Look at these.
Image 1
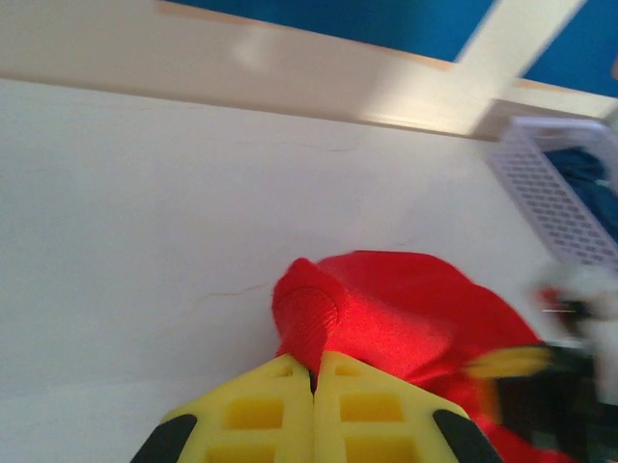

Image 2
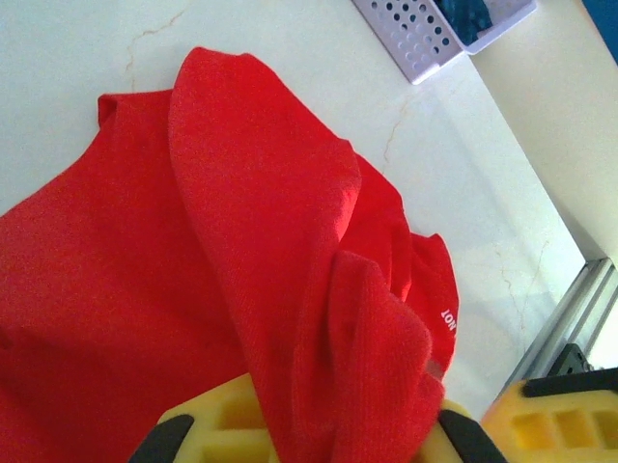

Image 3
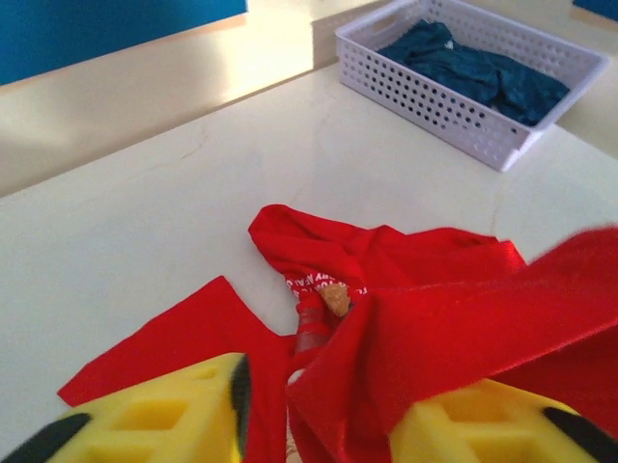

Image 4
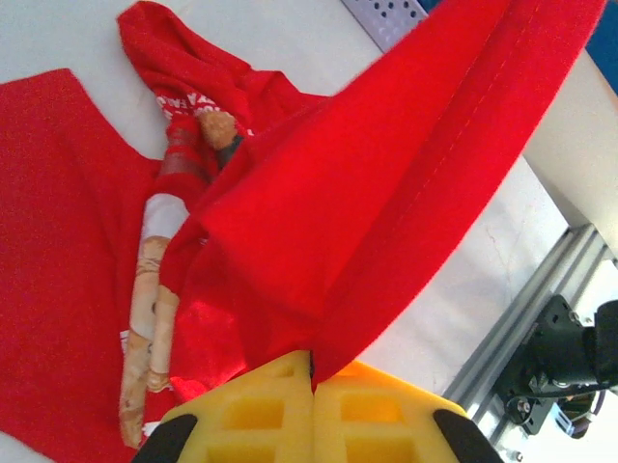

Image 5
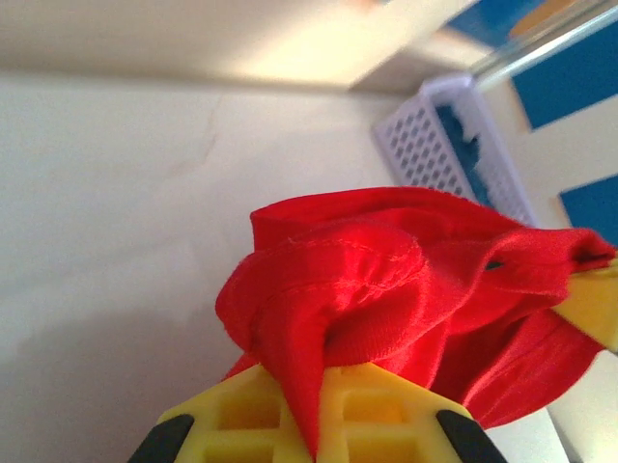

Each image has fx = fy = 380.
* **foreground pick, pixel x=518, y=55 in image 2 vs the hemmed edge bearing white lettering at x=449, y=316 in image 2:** The hemmed edge bearing white lettering at x=449, y=316 in image 2.
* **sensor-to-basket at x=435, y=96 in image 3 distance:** 0.52 m.
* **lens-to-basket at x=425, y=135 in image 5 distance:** 0.45 m.
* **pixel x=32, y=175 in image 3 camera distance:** 0.49 m.
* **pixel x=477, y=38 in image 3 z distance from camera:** 0.67 m.
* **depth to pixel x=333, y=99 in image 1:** 0.57 m.
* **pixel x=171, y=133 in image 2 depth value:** 0.26 m.
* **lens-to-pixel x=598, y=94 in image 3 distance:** 0.59 m.
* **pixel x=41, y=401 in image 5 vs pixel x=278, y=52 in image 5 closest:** Pixel x=41, y=401 in image 5.
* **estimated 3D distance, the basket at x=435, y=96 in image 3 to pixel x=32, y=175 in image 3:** 0.55 m.
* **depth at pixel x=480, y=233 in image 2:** 0.46 m.
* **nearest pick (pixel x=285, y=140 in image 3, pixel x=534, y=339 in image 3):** Pixel x=534, y=339 in image 3.
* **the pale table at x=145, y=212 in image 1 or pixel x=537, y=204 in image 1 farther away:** Pixel x=537, y=204 in image 1.
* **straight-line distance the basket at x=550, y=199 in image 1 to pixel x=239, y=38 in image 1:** 0.50 m.
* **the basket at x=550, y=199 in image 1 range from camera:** 0.56 m.
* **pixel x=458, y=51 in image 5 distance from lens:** 0.52 m.
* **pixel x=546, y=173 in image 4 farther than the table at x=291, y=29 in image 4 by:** 0.21 m.
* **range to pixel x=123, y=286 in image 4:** 0.27 m.
